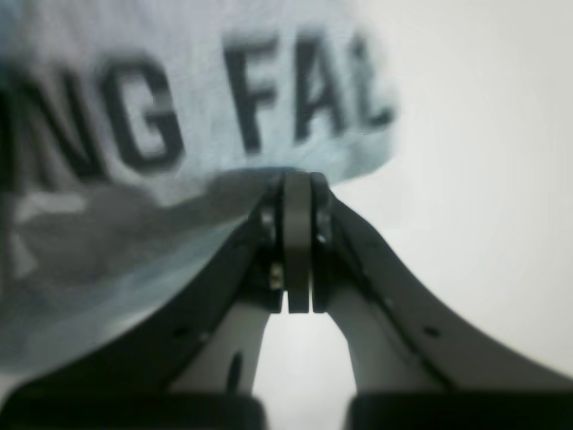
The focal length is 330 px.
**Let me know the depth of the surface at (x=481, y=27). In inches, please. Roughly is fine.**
around 6in

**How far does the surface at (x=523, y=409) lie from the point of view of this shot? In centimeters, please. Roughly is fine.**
around 3cm

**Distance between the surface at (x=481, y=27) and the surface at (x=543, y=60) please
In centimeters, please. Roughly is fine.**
around 5cm

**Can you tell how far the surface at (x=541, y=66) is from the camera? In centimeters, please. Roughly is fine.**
around 18cm

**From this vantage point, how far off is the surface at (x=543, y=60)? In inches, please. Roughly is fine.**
around 7in

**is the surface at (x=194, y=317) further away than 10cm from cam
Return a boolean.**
false

